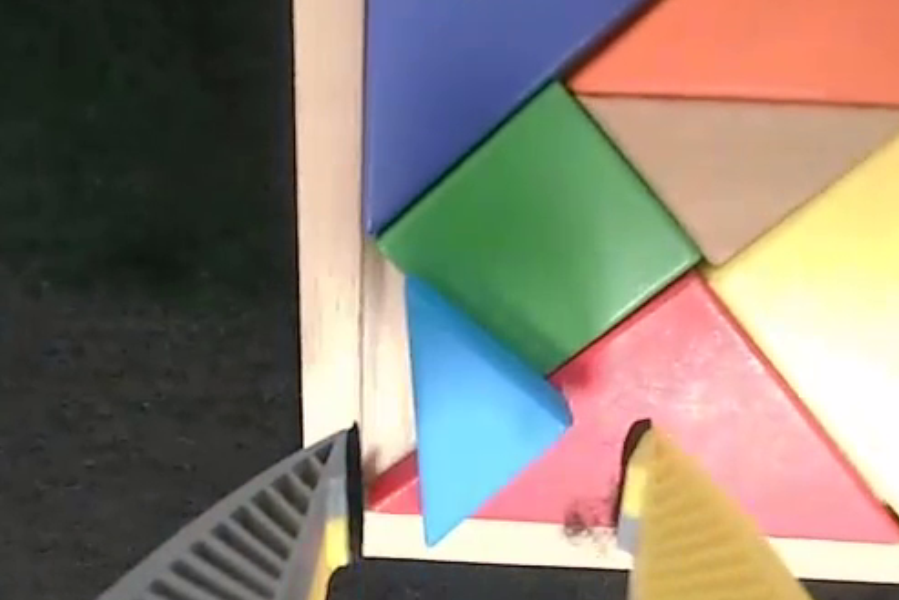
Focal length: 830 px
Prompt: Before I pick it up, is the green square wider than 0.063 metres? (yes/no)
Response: No.

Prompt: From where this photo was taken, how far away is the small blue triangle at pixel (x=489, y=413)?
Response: 0.123 metres.

